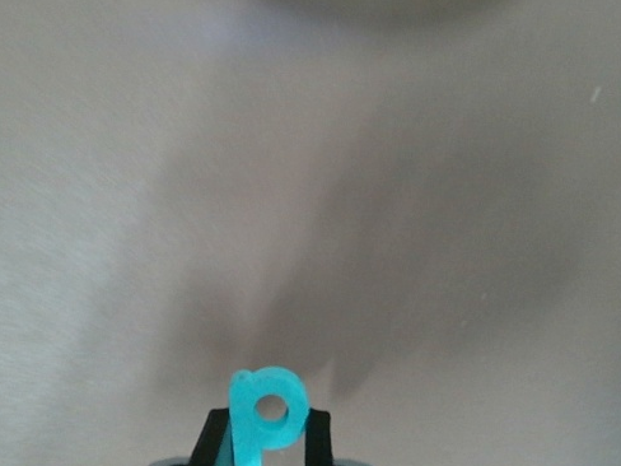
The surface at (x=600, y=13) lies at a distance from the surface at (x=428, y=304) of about 127 mm.
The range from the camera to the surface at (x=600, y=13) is 189 mm.
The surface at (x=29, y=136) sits 165 mm from the camera.
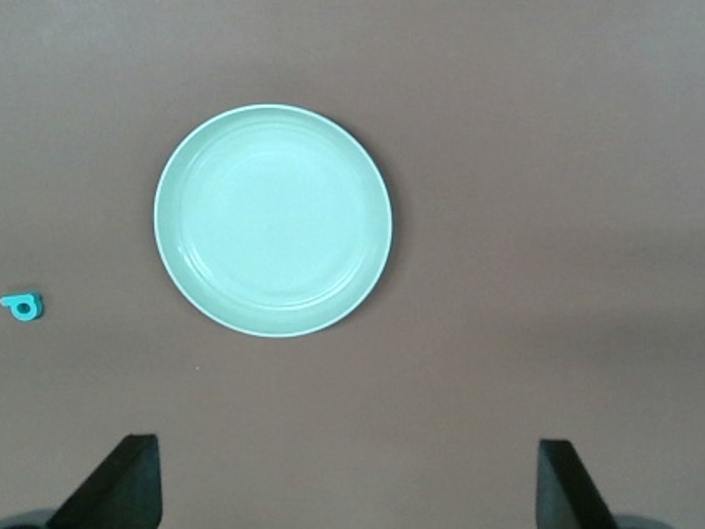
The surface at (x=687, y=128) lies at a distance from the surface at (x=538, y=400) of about 274 mm.
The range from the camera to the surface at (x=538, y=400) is 590 mm.
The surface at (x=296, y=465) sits 627 mm from the camera.
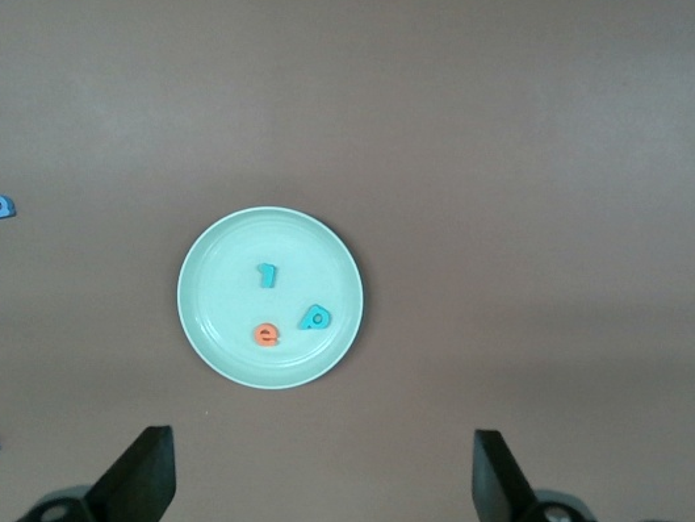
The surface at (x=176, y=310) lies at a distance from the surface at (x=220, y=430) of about 149 mm.
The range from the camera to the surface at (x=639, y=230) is 545 mm.
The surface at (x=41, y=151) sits 561 mm from the camera.
